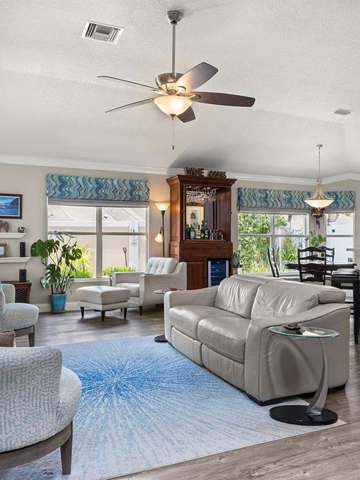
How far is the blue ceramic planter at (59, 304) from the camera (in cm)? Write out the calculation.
Opposite edges: (58, 293), (58, 313)
Actual span ≈ 31.7 cm
Span in the image = 313 - 293 = 20 px
Focal length ≈ 430 px
Distance = focal length · actual span / span in the image = 430 · 31.7 / 20 = 681.5 cm
